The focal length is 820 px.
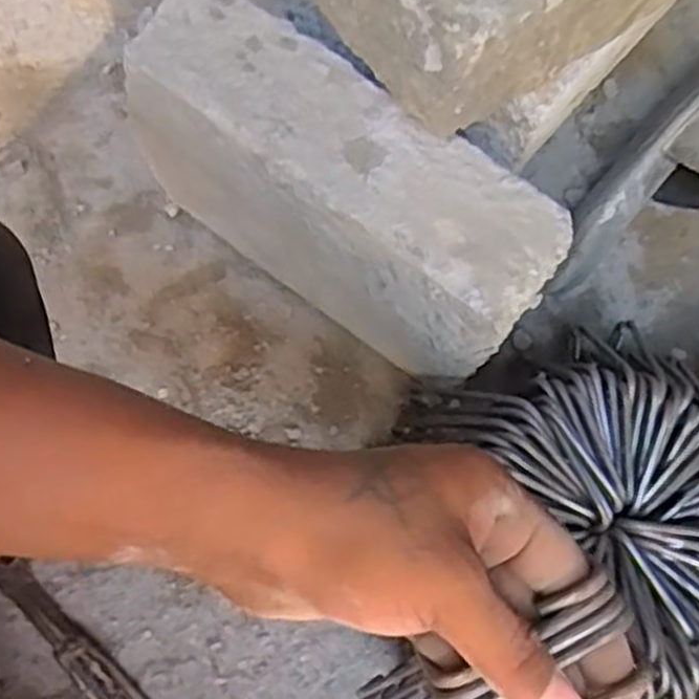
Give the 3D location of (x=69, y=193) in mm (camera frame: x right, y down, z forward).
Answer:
(-224, -125, 647)

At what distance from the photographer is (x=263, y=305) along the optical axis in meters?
0.629

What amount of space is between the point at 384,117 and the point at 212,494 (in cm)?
28.0

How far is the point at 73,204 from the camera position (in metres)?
0.646

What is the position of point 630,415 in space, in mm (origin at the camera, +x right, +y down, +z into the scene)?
(155, 36, 462)

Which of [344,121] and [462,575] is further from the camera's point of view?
[344,121]

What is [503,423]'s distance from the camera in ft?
1.517

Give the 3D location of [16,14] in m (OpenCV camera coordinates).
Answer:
(-0.283, -0.285, 0.686)

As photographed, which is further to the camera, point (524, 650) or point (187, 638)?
point (187, 638)

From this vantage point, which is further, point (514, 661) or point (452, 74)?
point (452, 74)

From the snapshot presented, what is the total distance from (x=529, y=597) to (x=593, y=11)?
0.281m

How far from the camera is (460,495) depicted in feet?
0.820

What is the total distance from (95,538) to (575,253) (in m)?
0.416

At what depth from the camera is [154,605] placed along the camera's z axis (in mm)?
574

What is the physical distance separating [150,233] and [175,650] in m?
0.311

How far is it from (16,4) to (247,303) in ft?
1.100

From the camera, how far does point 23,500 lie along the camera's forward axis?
0.749ft

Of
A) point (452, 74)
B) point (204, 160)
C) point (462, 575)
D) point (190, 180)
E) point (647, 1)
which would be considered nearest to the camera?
point (462, 575)

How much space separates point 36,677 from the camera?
1.830ft

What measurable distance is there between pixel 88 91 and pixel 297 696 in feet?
1.638

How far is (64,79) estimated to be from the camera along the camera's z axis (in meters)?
0.683

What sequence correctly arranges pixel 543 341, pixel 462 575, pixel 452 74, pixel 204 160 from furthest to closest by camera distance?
pixel 543 341 > pixel 204 160 > pixel 452 74 > pixel 462 575

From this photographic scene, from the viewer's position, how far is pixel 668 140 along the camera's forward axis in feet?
1.854
